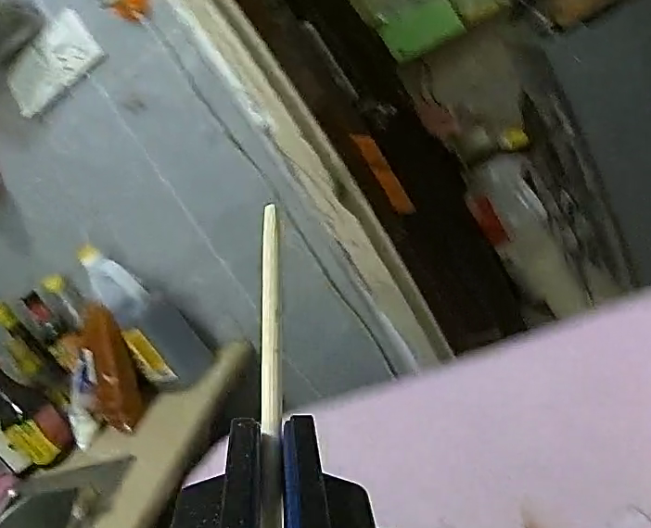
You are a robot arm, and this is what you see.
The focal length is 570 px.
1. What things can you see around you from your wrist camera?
Bottles, a counter, a pink surface, a wall, a doorway, a thin stick
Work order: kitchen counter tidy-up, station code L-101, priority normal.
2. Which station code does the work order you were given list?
L-101
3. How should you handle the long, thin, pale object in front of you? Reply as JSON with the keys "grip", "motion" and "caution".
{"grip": "firm but gentle, near one end", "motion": "slow and steady", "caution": "keep the free tip from hitting the wall or other objects"}
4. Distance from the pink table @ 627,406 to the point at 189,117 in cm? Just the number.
61.3
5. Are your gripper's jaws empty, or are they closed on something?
Closed on a thin stick
